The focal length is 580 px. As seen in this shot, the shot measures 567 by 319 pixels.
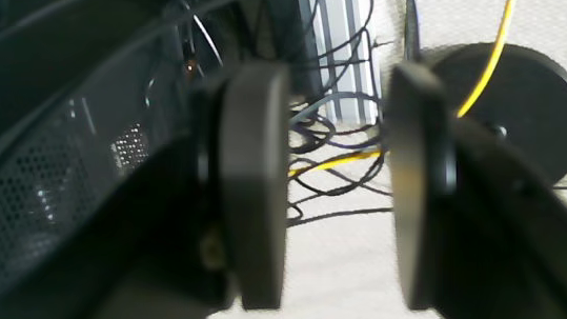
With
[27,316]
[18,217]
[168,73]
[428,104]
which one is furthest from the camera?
[168,73]

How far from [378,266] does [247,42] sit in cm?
39.1

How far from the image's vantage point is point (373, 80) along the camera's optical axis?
694 mm

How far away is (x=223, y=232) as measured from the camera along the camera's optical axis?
0.307 feet

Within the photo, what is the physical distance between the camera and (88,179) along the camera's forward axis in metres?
0.556

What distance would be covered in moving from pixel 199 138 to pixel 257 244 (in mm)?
19

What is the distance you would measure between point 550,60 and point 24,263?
574 millimetres

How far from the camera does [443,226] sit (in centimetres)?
9.0

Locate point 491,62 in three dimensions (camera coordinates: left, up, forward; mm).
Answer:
(-240, 111, 639)

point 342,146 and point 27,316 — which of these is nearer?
point 27,316

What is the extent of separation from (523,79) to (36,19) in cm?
53.1

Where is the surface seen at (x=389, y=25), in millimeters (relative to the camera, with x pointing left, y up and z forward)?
(-128, 160, 675)

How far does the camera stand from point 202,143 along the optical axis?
9.3 centimetres

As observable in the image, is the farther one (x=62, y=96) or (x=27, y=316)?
(x=62, y=96)

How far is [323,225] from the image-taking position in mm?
848

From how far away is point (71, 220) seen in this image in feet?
1.772

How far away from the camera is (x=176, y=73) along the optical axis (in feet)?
2.232

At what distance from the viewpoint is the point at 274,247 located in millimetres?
95

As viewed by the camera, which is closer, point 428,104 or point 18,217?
point 428,104

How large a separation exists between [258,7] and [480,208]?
2.079ft

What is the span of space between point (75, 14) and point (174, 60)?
11.3cm

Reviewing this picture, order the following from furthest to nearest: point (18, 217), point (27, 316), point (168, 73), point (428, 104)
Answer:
point (168, 73) → point (18, 217) → point (428, 104) → point (27, 316)

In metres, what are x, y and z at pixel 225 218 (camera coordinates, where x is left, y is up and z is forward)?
(0.009, -0.009, 0.092)
